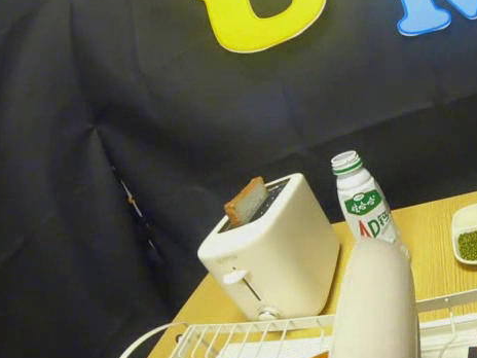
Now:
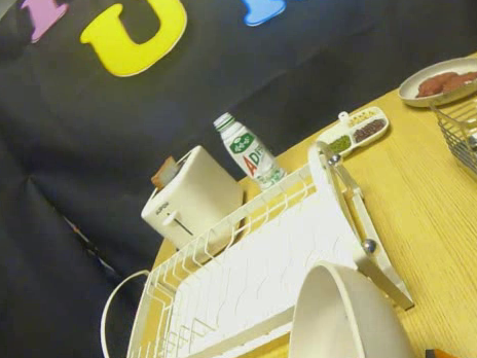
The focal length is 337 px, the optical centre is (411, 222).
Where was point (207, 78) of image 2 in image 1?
[332, 84]
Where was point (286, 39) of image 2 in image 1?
[441, 64]
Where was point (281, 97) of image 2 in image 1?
[417, 137]
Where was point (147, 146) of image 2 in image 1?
[236, 144]
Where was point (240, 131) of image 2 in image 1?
[365, 185]
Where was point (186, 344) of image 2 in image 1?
out of view
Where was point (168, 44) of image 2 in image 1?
[295, 27]
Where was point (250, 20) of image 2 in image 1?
[404, 26]
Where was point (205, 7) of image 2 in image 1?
out of view
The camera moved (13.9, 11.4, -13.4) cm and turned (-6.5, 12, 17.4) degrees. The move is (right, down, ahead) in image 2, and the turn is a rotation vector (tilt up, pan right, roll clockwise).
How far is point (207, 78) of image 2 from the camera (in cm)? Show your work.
Same point in image 1: (332, 84)
Lens distortion: too large to triangulate
Depth by eye ≈ 67.9 cm
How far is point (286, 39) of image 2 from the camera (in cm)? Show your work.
Same point in image 1: (441, 64)
Lens distortion: too large to triangulate
Depth by eye ≈ 69.6 cm
